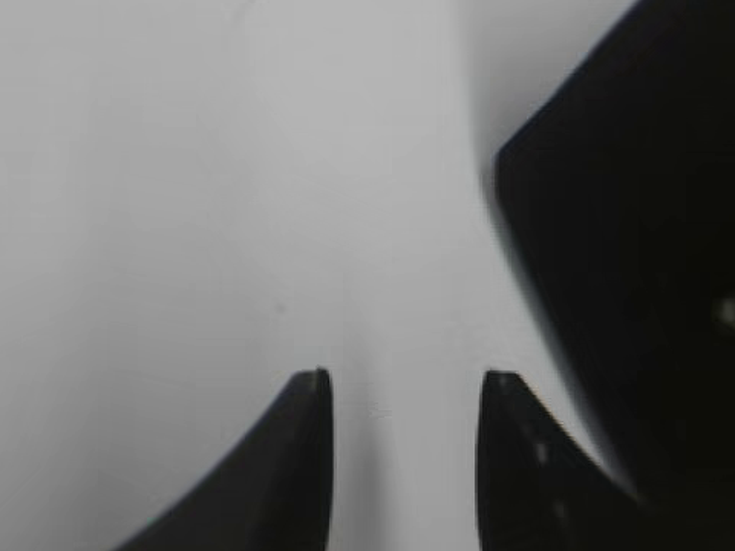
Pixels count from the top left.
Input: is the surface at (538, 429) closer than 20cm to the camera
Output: Yes
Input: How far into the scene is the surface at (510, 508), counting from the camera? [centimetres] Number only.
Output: 9.5
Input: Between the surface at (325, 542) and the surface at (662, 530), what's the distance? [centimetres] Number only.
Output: 5.2
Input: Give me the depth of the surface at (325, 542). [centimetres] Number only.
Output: 11.2
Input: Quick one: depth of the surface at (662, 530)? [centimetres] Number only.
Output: 7.6
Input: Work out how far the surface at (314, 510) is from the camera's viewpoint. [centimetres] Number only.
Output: 10.1
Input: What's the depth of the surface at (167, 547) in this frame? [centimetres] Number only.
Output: 7.4
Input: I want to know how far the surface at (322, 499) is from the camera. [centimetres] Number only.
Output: 10.8
